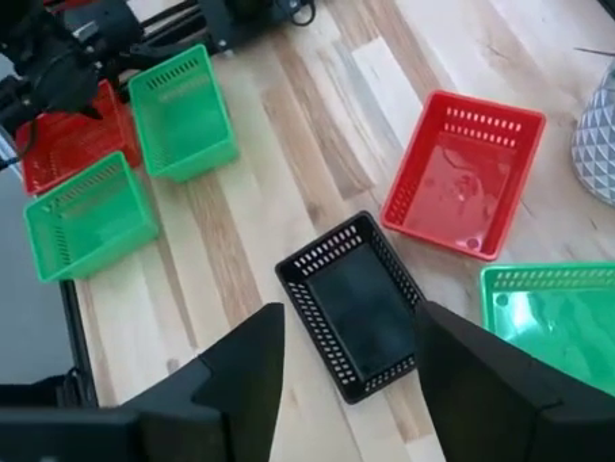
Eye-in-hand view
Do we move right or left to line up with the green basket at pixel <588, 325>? right
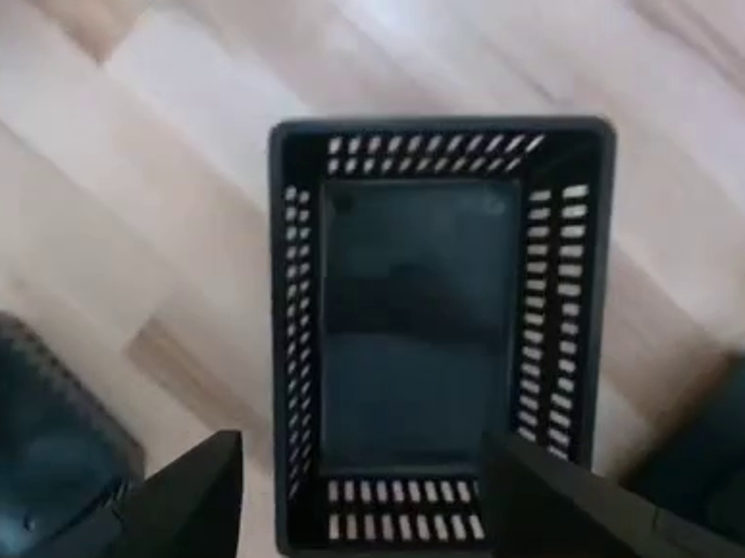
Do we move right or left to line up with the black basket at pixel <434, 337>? right
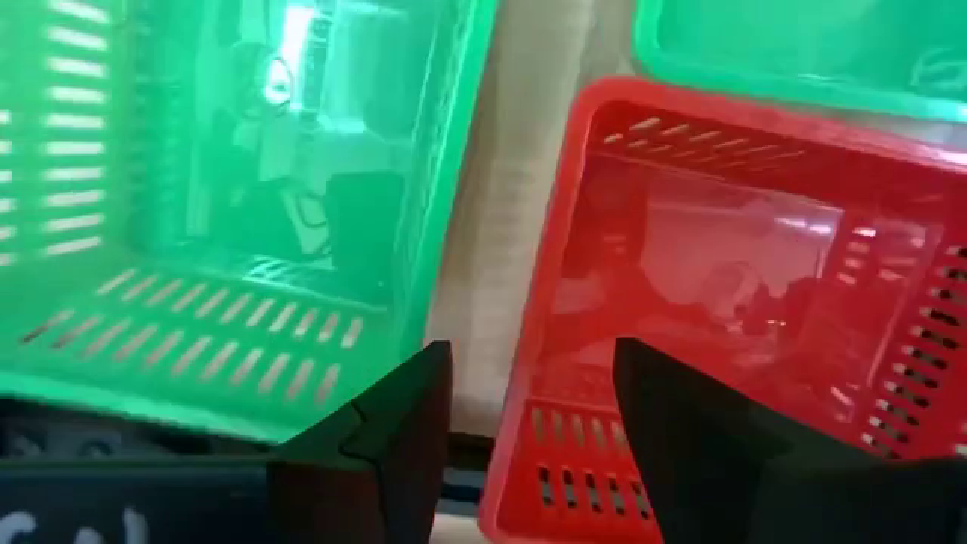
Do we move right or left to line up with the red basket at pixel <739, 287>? right
